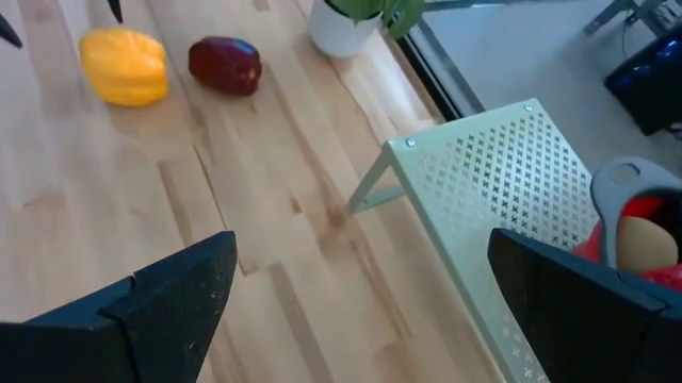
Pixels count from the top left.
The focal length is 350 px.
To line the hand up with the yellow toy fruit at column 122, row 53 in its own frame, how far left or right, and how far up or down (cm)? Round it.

24 cm to the left and 6 cm up

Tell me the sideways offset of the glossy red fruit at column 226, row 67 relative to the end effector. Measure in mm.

142 mm to the left

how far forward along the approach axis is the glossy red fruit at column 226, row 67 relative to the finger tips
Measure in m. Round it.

about 0.33 m

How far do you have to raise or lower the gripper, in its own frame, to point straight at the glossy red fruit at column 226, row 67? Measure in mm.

46 mm up

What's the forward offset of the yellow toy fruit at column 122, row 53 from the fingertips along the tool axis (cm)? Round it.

about 28 cm

